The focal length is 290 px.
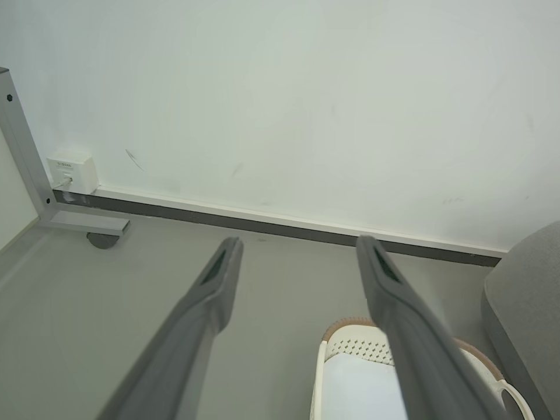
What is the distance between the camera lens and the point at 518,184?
2.288ft

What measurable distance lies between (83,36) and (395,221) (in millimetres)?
843

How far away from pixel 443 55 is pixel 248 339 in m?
0.691

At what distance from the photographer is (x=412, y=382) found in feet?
0.200

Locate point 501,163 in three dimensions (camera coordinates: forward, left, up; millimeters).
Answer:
(669, -543, 115)

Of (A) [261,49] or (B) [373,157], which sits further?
(B) [373,157]

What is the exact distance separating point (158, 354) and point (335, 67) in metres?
0.631

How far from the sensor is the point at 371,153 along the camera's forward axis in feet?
2.245

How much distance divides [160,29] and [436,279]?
2.952 ft

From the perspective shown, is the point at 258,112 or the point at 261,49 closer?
the point at 261,49

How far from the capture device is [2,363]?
0.473 m

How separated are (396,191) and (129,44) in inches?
27.17

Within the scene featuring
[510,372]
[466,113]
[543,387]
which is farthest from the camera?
[466,113]

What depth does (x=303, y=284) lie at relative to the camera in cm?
70.7

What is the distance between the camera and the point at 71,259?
0.674 m

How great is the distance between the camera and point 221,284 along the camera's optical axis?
0.086m

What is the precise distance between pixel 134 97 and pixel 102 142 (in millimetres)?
157

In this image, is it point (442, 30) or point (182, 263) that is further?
point (182, 263)

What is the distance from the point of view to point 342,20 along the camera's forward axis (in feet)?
1.768

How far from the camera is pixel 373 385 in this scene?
471mm

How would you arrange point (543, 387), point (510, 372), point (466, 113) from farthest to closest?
point (466, 113), point (510, 372), point (543, 387)

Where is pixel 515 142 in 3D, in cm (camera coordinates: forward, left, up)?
(63.7, -55.2, 15.9)

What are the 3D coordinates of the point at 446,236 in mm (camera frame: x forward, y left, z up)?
(809, -489, -78)
